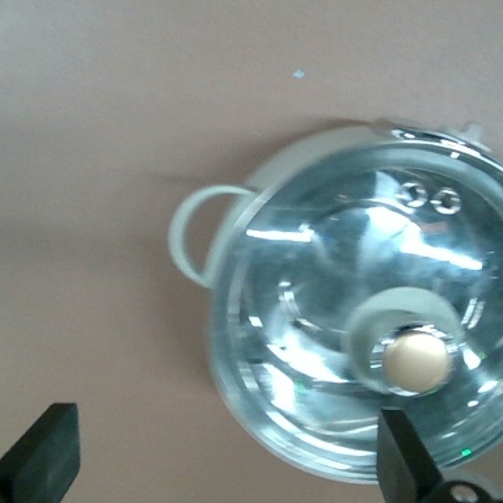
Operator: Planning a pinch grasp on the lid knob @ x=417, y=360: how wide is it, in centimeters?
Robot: 3.9 cm
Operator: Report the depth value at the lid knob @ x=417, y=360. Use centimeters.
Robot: 27.8 cm
